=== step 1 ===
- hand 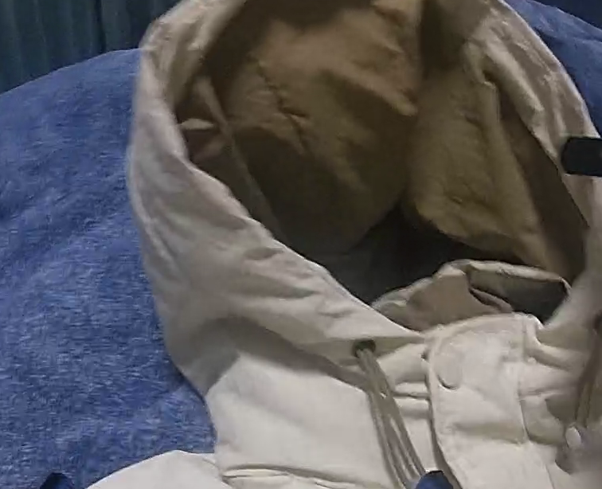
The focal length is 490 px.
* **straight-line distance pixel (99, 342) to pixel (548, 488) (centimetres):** 27
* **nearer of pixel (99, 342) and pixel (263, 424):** pixel (263, 424)
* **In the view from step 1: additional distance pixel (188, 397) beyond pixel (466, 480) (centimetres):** 7
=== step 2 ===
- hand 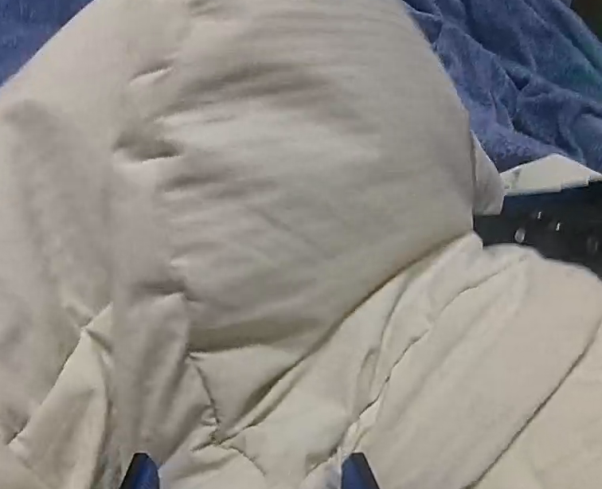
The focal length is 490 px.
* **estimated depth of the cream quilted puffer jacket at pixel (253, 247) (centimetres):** 12
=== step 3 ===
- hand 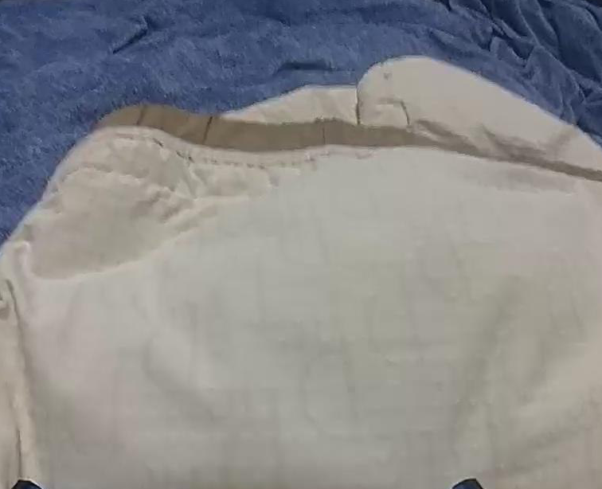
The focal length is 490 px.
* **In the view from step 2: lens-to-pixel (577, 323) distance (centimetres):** 14
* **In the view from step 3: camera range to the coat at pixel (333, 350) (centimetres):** 13
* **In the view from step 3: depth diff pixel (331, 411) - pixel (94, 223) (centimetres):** -4
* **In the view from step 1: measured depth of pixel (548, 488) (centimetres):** 21
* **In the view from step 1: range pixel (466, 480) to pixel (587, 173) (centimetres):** 16
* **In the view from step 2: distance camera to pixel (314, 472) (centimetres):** 11
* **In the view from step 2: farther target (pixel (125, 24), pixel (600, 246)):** pixel (600, 246)
